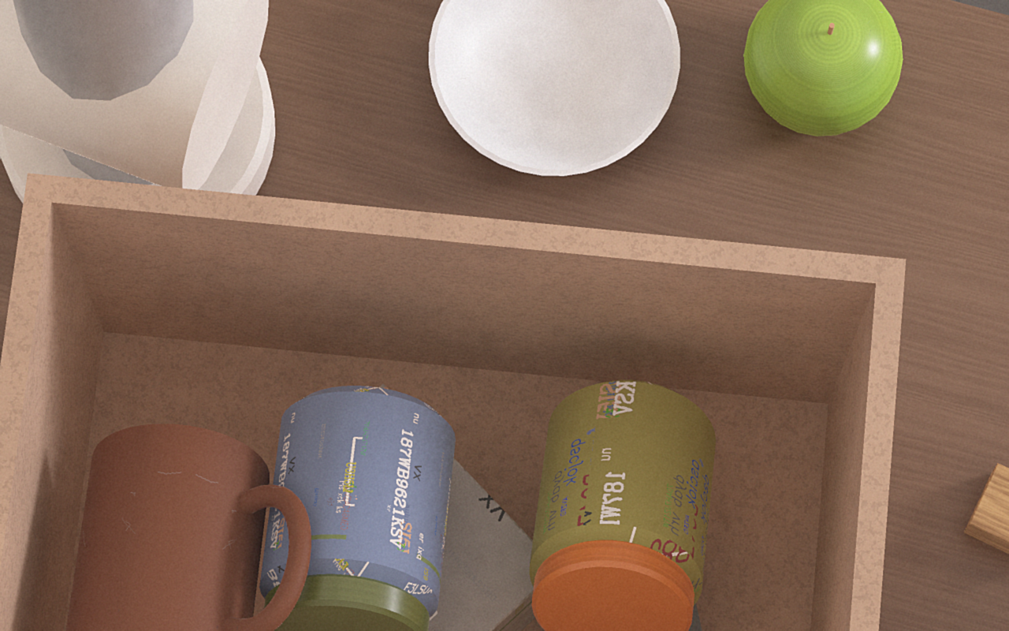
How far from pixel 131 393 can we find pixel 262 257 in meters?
0.179

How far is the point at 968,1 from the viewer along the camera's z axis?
2.472 metres

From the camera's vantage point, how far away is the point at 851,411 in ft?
5.169

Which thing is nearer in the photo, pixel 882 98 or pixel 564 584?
pixel 564 584

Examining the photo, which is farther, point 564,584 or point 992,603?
point 992,603

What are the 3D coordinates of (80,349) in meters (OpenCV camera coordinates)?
(-0.199, 0.016, 1.656)

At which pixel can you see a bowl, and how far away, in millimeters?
(554,78), 1765 millimeters

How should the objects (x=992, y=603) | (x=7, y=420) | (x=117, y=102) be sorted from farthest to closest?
(x=992, y=603) > (x=117, y=102) > (x=7, y=420)

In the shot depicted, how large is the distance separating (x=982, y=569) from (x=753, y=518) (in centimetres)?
11.3

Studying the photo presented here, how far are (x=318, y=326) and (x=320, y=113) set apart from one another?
136 millimetres

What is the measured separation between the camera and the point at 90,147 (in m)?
1.621

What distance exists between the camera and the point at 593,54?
1.768 m

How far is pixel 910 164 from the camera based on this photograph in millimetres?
1759

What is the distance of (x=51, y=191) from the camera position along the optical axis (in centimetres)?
152.2

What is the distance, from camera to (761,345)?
1.632 m

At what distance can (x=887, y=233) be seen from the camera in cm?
174.9

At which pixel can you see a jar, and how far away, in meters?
(363, 509), 1.538 meters

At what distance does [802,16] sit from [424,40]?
0.196 meters

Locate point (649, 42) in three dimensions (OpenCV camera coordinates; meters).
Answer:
(0.072, -0.136, 1.759)
